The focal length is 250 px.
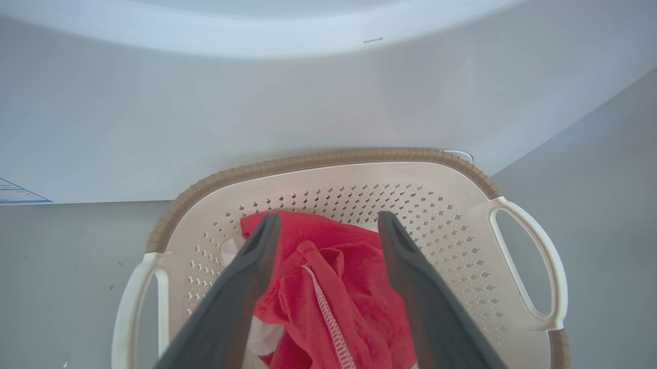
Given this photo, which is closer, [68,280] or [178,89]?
[178,89]

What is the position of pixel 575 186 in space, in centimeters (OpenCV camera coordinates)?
(45.1, 1.5, 44.4)

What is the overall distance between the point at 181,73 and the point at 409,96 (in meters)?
0.14

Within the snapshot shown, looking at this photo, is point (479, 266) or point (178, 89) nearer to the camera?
point (178, 89)

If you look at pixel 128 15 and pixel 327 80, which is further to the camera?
pixel 327 80

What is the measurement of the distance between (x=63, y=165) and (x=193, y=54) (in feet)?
0.56

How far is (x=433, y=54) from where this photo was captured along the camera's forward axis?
0.448 ft

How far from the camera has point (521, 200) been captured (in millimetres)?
404

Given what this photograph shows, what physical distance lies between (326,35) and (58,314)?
14.40 inches

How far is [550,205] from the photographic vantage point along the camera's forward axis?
41.2 centimetres

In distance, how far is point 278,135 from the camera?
0.621 ft

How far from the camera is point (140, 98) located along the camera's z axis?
142 millimetres

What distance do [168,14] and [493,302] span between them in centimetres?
27.2

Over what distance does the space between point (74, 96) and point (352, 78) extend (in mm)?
156

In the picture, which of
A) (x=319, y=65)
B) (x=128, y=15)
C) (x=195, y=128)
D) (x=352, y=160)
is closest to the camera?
(x=128, y=15)

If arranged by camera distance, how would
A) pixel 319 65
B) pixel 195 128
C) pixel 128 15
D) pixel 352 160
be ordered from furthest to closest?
pixel 352 160 > pixel 195 128 > pixel 319 65 > pixel 128 15

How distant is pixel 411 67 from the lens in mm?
144

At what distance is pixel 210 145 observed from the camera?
19.1 cm

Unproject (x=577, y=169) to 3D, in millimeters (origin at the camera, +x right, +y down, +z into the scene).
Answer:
(475, -17, 464)

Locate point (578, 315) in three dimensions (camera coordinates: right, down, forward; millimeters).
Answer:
(350, 192, 333)

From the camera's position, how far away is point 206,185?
194mm

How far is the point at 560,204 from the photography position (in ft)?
1.37

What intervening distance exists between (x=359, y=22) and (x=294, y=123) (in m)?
0.08
